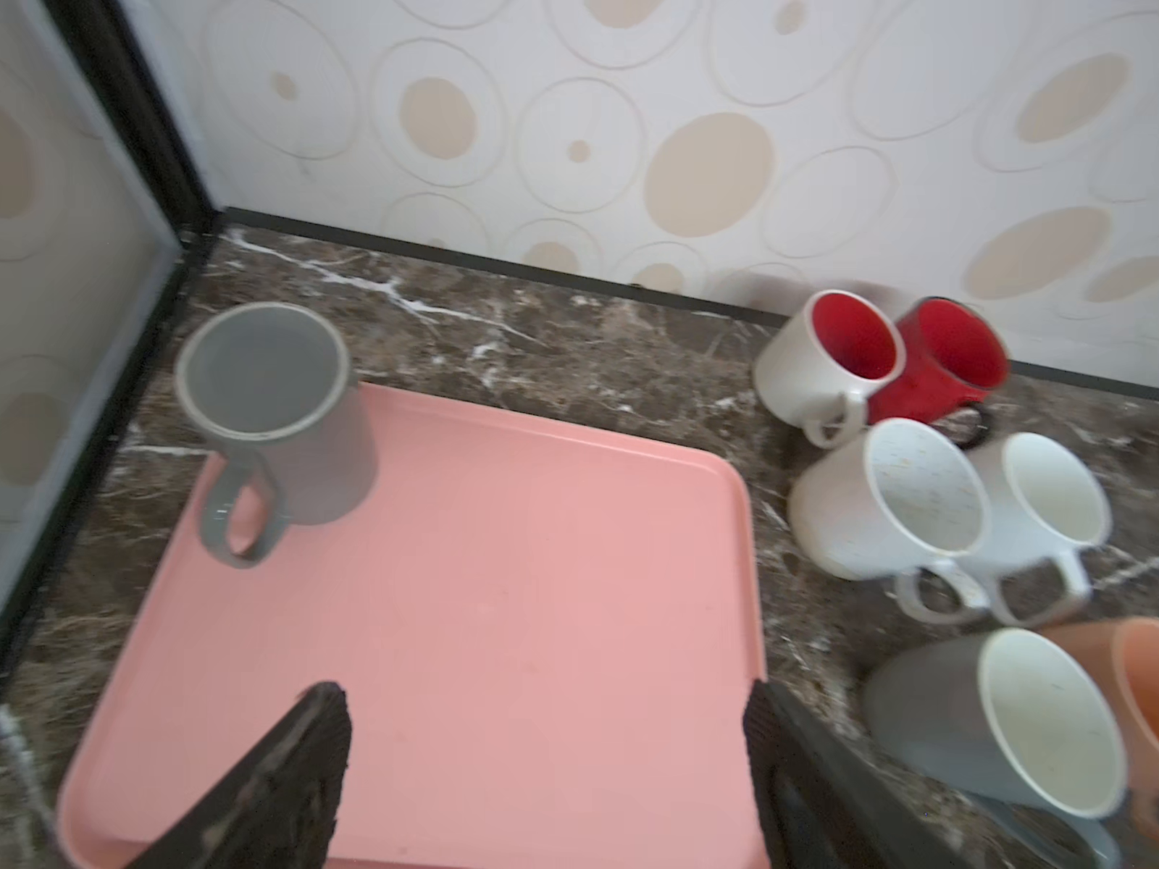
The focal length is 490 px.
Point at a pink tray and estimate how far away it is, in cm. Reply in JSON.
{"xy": [523, 607], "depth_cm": 32.2}
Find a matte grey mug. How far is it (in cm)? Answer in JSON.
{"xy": [262, 372], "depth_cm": 23.9}
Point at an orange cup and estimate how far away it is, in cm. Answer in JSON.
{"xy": [1122, 659], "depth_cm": 29.2}
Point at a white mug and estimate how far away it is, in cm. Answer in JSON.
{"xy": [1044, 481], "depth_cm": 36.9}
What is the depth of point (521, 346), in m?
0.415
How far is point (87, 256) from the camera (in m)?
0.351
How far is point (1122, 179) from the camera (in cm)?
39.3
